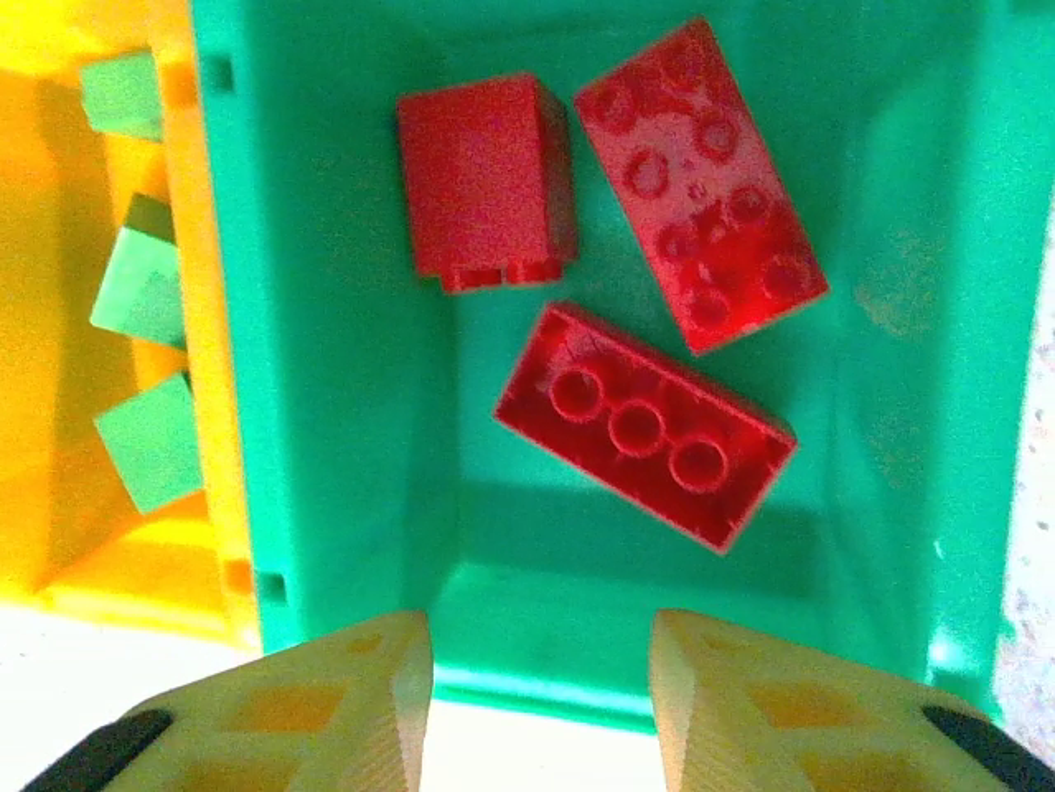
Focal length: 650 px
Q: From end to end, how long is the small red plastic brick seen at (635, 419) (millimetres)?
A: Best guess, 63 millimetres.
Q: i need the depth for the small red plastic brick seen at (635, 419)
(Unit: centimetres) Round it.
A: It's roughly 15 centimetres from the lens.
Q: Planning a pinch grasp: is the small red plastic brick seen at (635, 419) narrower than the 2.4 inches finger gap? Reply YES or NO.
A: YES
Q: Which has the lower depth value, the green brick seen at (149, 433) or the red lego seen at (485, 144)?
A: Closer: the red lego
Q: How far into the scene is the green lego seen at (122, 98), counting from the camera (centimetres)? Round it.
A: Depth: 16 centimetres.
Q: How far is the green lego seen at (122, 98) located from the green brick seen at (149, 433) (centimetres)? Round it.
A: About 9 centimetres apart.
